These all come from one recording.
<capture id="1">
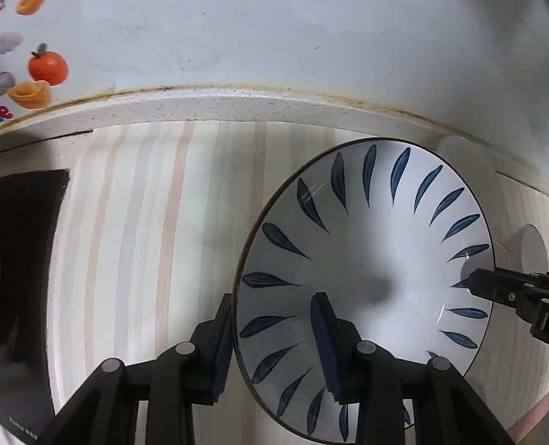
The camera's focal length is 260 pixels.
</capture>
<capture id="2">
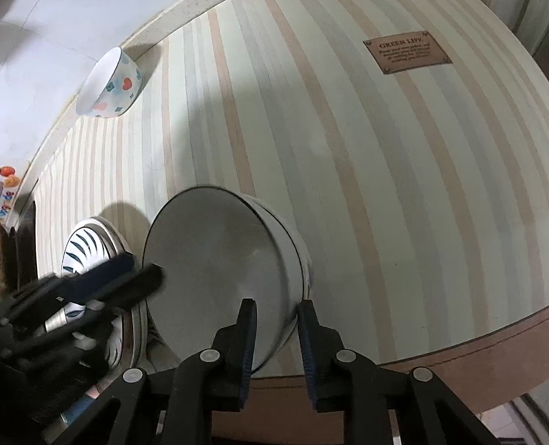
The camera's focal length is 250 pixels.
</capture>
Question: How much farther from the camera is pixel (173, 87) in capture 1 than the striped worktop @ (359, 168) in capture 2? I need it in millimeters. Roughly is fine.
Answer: 75

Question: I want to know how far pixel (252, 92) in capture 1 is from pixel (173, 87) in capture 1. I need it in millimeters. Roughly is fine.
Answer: 100

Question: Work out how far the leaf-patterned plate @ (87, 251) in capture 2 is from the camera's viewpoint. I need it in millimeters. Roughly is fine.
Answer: 252

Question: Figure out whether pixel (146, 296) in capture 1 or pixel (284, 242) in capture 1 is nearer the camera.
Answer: pixel (284, 242) in capture 1

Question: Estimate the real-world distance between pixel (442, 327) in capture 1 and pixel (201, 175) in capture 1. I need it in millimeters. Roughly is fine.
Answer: 270

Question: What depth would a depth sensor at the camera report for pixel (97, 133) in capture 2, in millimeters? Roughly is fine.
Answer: 357

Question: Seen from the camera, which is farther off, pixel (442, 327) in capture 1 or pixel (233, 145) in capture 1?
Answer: pixel (233, 145) in capture 1

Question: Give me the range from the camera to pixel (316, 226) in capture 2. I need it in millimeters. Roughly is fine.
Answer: 201

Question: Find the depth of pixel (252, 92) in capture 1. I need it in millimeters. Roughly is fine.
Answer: 277

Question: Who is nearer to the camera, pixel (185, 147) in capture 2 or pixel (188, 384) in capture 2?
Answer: pixel (188, 384) in capture 2

